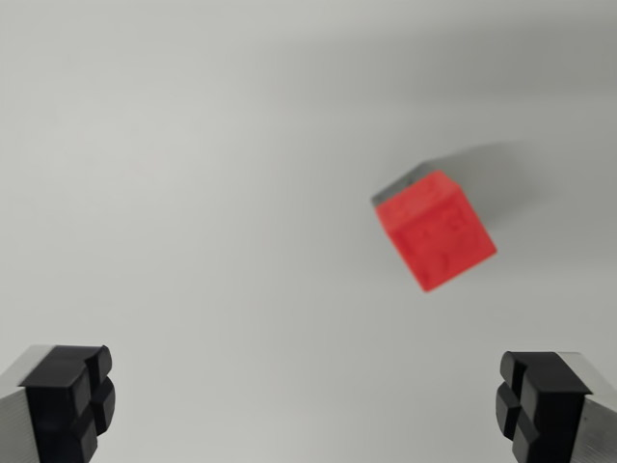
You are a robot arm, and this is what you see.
Prompt: Find the red cube and give the pixel. It may not be in the frame, in which case answer N/A.
Response: column 436, row 229

Prompt: How much distance separates the camera from the spot at column 310, row 209? I need it in m.
Response: 0.419

Prompt: I want to know how far the spot at column 364, row 332 is from the camera. I need it in m.
Response: 0.453

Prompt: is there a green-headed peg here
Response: no

